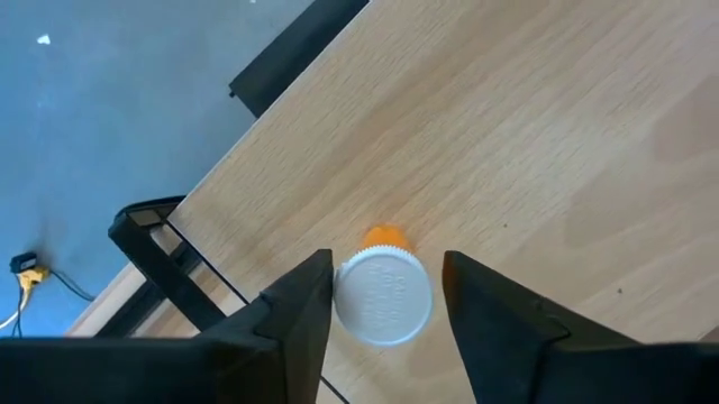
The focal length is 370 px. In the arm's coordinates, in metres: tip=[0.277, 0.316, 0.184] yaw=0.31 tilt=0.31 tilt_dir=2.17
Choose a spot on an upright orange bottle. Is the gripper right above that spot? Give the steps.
Upright orange bottle: pixel (383, 294)
Spot straight below the gripper: (395, 268)
Gap right in the picture ≈ -0.003 m
Gap up in the picture ≈ -0.002 m
Picture right, in the arm's axes = (cos(yaw), sin(yaw)) = (cos(0.31), sin(0.31)) = (0.952, 0.305)
Picture up, in the arm's axes = (-sin(yaw), cos(yaw)) = (-0.305, 0.952)
Move = gap right * picture right + gap up * picture up = -0.003 * (0.952, 0.305) + (-0.002) * (-0.305, 0.952) = (-0.002, -0.003) m
New position = tip + move = (0.277, 0.316) + (-0.002, -0.003) = (0.275, 0.313) m
Distance to move = sqrt((-0.002)^2 + (-0.003)^2) = 0.004 m
Lined up (within 0.02 m)? 0.004 < 0.02, so yes
